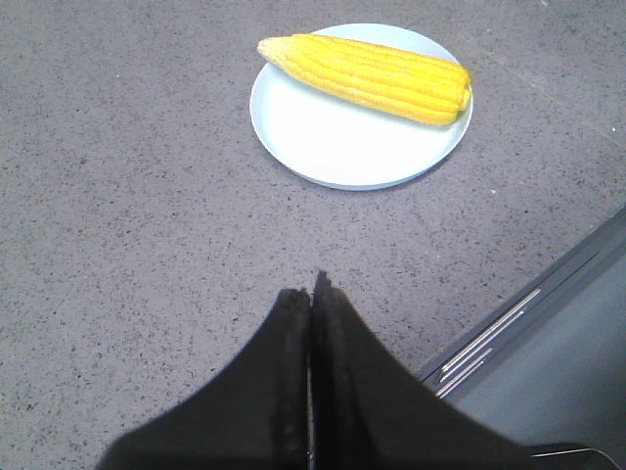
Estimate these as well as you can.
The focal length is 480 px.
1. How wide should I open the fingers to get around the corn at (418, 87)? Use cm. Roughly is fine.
5 cm
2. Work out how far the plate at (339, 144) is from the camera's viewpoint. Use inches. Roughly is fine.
16 in
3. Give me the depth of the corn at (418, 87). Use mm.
371 mm
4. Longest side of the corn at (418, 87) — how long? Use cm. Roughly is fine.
19 cm
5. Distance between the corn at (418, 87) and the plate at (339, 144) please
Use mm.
75 mm
